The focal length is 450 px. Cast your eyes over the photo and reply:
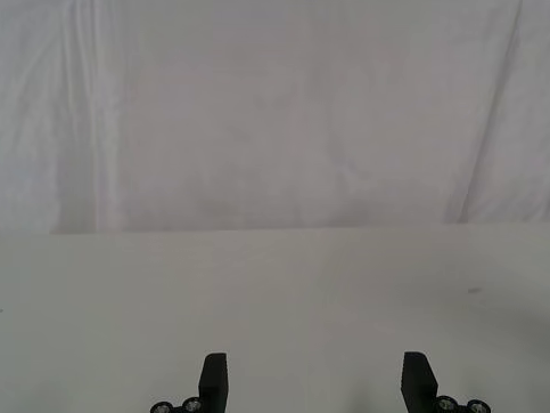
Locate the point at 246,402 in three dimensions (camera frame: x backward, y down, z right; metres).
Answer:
(-0.327, 0.143, -0.021)

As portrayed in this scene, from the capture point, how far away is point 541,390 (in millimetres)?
334

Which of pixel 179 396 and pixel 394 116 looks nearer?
pixel 179 396

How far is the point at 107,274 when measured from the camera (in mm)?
478

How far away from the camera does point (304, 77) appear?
542 millimetres

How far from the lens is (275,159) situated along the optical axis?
585 millimetres

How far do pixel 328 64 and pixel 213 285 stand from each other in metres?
0.290

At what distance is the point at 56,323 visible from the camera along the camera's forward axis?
0.405 metres

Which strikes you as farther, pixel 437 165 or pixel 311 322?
pixel 437 165

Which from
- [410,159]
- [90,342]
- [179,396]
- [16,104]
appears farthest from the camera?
[410,159]

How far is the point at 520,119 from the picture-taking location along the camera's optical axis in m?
0.594

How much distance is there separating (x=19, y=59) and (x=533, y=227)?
0.659 meters

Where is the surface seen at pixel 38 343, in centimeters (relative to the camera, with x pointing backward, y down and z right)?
(-38.3, 11.6, -20.0)

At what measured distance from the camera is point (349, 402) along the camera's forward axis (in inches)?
12.84

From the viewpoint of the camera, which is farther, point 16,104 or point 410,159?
point 410,159

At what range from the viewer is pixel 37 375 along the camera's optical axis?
0.350m

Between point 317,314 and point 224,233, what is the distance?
191mm

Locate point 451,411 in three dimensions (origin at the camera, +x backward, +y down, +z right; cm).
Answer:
(-14.4, 6.7, 5.7)

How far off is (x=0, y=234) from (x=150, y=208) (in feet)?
0.635

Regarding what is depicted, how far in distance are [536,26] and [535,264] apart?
0.950 feet

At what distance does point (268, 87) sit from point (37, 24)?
0.847 feet

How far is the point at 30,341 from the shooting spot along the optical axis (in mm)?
385

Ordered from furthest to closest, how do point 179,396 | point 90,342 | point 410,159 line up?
point 410,159 → point 90,342 → point 179,396
